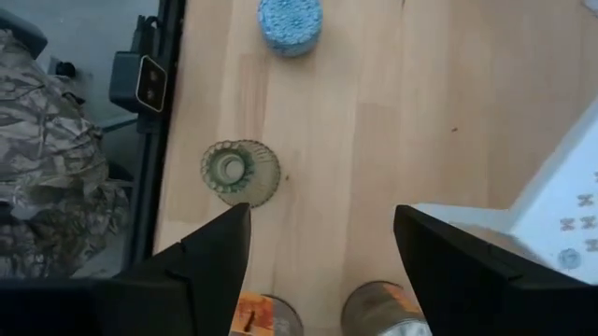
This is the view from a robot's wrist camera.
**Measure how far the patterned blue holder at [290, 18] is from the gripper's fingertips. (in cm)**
~23.3cm.

